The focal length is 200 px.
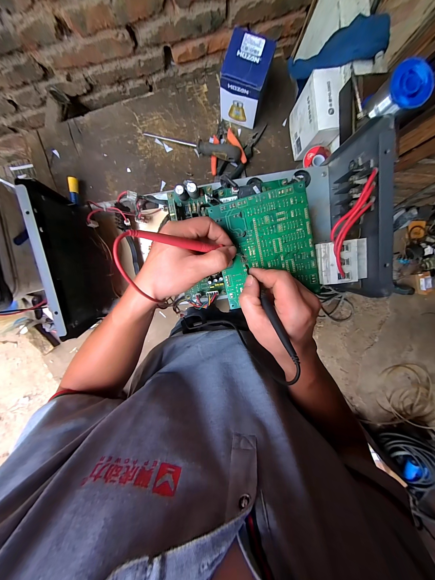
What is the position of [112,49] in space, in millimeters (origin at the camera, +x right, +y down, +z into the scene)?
(-253, -580, 470)

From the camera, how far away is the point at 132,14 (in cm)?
41.7

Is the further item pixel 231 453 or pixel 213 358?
pixel 213 358

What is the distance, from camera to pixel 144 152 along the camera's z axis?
46.7cm

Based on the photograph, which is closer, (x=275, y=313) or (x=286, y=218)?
(x=275, y=313)

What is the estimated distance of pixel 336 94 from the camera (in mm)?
353

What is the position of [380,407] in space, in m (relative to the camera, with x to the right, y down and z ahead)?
(0.953, 0.686, 1.139)

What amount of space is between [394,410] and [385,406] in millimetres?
40

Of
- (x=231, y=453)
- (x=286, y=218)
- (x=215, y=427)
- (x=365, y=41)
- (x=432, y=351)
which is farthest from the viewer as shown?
(x=432, y=351)

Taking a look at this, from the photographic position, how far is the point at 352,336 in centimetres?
121.5

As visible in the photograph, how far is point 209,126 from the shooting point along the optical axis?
46.0 centimetres

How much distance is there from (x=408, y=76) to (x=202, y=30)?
1.631 feet

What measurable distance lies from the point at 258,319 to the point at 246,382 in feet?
0.402

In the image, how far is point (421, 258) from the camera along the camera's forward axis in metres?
1.037

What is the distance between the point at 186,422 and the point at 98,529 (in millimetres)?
101

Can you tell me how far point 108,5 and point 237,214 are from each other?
1.819 feet

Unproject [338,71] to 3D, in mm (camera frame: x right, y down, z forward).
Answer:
(215, -390, 349)

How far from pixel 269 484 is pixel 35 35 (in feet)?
2.805

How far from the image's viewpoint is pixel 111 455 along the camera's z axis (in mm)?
183

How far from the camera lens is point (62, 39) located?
427 mm

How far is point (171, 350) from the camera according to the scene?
0.370 meters

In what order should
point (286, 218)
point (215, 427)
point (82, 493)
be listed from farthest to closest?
point (286, 218) → point (215, 427) → point (82, 493)
